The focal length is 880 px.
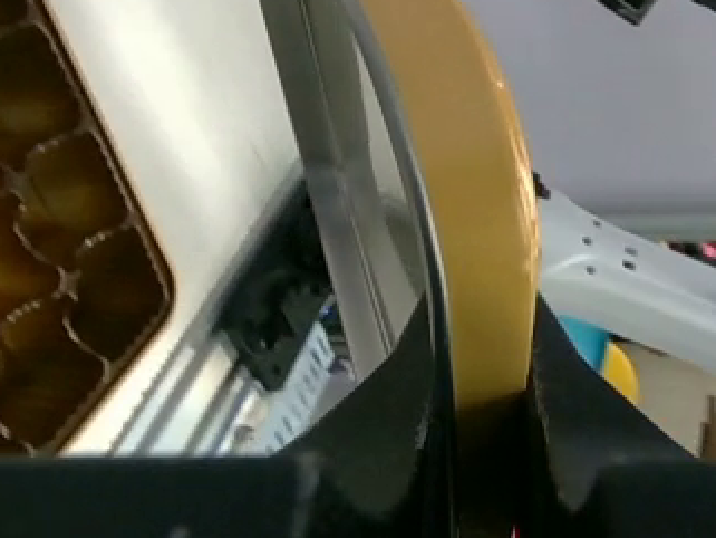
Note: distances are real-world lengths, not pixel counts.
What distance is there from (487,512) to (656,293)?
0.437m

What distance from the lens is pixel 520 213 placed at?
9.1 centimetres

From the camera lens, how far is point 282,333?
54.6 cm

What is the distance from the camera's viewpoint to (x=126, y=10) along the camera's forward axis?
1.439 feet

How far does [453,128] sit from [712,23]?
27.97 inches

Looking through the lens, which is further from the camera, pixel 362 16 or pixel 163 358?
pixel 163 358

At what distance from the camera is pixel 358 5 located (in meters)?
0.095

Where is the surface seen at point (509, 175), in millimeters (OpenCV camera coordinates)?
(16, -10, 90)

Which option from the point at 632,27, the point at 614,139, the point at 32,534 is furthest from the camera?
the point at 614,139

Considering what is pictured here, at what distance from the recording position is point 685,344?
517 millimetres

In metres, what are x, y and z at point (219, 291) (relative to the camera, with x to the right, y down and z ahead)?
(-0.075, 0.011, 0.512)

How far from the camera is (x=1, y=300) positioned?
33.1 centimetres

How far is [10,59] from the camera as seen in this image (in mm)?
330

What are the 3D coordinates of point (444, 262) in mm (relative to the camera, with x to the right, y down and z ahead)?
(9, -1, 91)

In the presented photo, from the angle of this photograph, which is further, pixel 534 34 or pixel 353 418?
pixel 534 34

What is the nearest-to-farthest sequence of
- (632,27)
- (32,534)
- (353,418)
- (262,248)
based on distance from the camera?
1. (32,534)
2. (353,418)
3. (262,248)
4. (632,27)

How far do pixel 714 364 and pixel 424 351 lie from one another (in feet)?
1.539

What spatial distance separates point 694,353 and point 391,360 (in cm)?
46.3

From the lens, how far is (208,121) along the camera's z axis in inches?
19.67

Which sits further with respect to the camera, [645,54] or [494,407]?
[645,54]

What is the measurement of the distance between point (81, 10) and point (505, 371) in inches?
14.68

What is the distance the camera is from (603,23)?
2.431 feet

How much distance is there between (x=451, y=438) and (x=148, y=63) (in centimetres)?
39.7
